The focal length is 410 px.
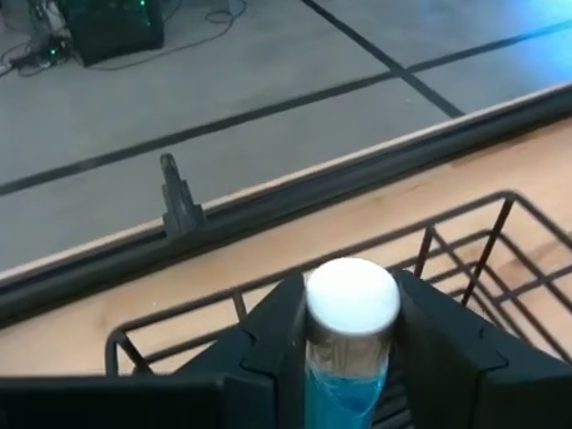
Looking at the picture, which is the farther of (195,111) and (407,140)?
(195,111)

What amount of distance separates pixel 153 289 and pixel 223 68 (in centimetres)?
225.4

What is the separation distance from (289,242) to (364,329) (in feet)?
0.617

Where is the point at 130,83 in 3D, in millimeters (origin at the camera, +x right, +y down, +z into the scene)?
(-836, -709, 2281)

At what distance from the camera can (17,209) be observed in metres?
1.649

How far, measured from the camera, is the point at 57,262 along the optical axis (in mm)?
255

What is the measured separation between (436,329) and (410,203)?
0.230m

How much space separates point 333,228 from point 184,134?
1.742 m

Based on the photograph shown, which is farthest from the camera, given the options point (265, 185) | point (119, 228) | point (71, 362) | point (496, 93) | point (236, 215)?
point (496, 93)

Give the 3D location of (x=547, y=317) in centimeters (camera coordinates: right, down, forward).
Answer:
(14.7, 5.8, 22.2)

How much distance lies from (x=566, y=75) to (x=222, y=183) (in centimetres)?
184.4

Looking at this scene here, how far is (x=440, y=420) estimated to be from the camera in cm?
7.0

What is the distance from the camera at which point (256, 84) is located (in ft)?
7.140

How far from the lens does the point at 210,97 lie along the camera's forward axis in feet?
6.945

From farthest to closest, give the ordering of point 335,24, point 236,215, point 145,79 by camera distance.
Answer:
point 335,24 > point 145,79 > point 236,215

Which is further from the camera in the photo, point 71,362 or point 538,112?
point 538,112

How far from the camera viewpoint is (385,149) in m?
0.310

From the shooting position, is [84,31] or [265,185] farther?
[84,31]

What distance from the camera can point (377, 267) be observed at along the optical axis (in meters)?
0.098

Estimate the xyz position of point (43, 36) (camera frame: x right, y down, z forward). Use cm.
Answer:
(-144.0, -106.5, 254.4)

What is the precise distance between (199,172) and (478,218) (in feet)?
5.006

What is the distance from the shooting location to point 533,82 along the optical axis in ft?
6.579

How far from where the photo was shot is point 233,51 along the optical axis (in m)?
2.453
